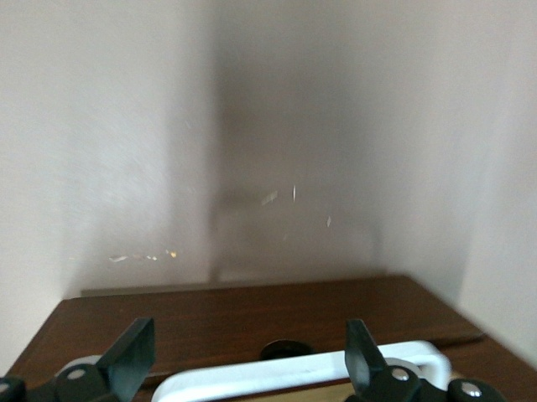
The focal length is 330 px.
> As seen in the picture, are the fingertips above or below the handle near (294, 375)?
above
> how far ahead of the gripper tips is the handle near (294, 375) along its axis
0.9 centimetres
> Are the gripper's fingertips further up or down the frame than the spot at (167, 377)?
up
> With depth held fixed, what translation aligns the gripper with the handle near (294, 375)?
2.3 centimetres right; 3.2 centimetres down
